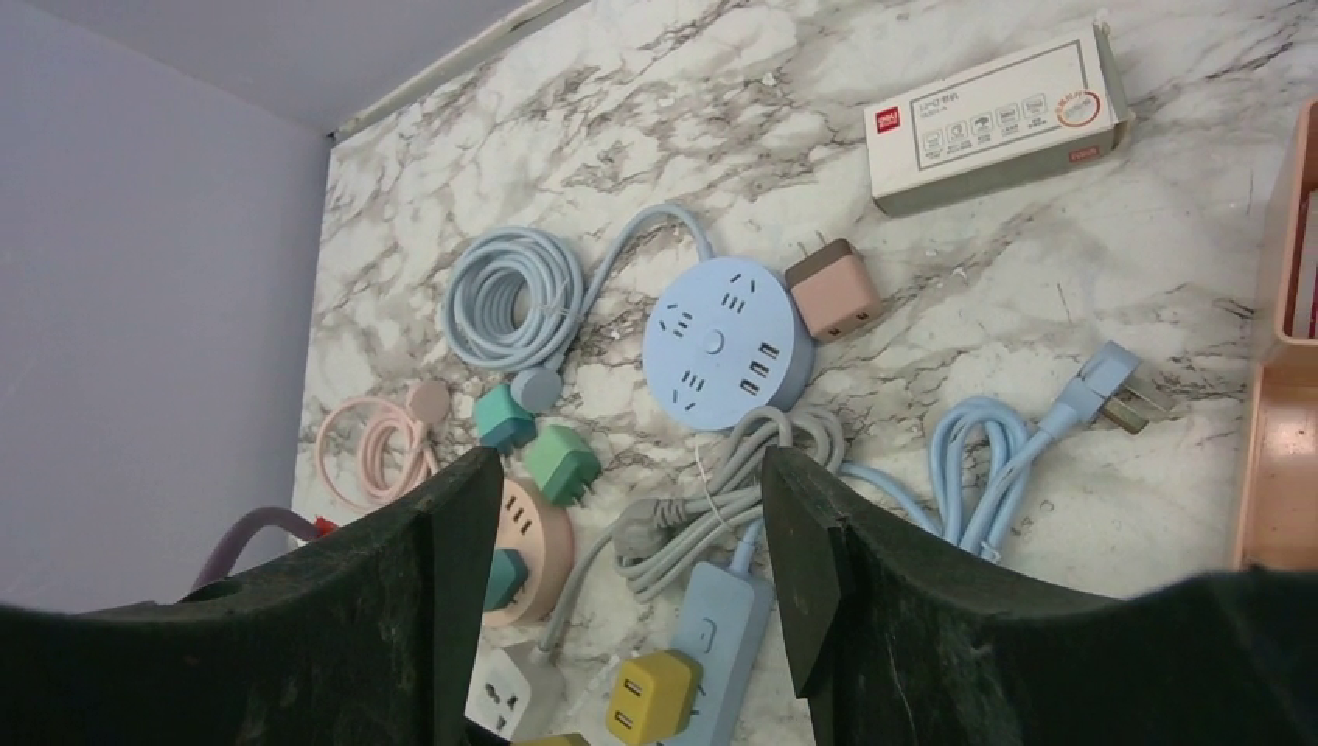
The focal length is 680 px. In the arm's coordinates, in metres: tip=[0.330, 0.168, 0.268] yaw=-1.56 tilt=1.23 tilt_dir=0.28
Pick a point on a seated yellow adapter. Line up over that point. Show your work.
Seated yellow adapter: pixel (656, 684)
Spot straight below the gripper: (939, 513)
Offset right in the image ≈ -0.132 m
Offset up in the image ≈ -0.085 m
Image right, in the arm's axes = (cos(yaw), sin(yaw)) = (cos(-1.56), sin(-1.56)) = (0.011, -1.000)
Image up, in the arm's axes = (-sin(yaw), cos(yaw)) = (1.000, 0.011)
Move = offset right × image right + offset up × image up = -0.132 × (0.011, -1.000) + (-0.085) × (1.000, 0.011) = (-0.086, 0.131) m
Target = tip + move = (0.330, 0.168) + (-0.086, 0.131) = (0.244, 0.299) m
Distance to move = √((-0.086)² + 0.131²) = 0.157 m
Already lined up (within 0.02 m)? 0.157 ≥ 0.02, so no
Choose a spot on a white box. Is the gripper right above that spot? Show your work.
White box: pixel (1028, 115)
Spot straight below the gripper: (939, 513)
Offset right in the image ≈ 0.074 m
Offset up in the image ≈ 0.181 m
Image right, in the arm's axes = (cos(yaw), sin(yaw)) = (cos(-1.56), sin(-1.56)) = (0.011, -1.000)
Image up, in the arm's axes = (-sin(yaw), cos(yaw)) = (1.000, 0.011)
Move = offset right × image right + offset up × image up = 0.074 × (0.011, -1.000) + 0.181 × (1.000, 0.011) = (0.182, -0.072) m
Target = tip + move = (0.330, 0.168) + (0.182, -0.072) = (0.512, 0.096) m
Distance to move = √(0.182² + (-0.072)²) = 0.196 m
Lined up (within 0.02 m)? 0.196 ≥ 0.02, so no
